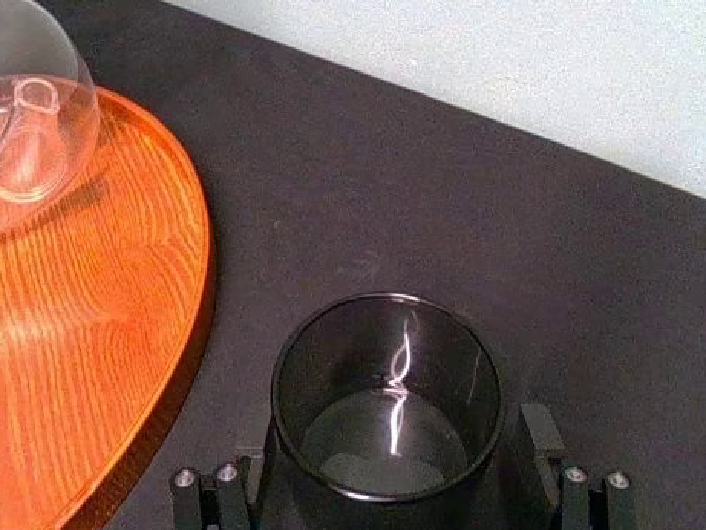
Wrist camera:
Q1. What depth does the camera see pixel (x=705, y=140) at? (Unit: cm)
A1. 28.9 cm

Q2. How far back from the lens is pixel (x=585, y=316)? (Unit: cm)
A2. 25.8 cm

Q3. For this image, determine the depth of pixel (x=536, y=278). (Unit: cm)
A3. 27.2 cm

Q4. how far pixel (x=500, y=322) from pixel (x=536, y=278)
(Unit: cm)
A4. 3.2 cm

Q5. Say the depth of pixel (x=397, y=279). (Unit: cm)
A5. 27.4 cm

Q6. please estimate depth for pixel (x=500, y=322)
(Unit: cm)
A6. 25.7 cm

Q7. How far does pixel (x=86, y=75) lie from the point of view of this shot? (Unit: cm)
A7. 30.4 cm

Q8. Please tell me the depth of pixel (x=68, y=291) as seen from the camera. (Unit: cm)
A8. 27.0 cm

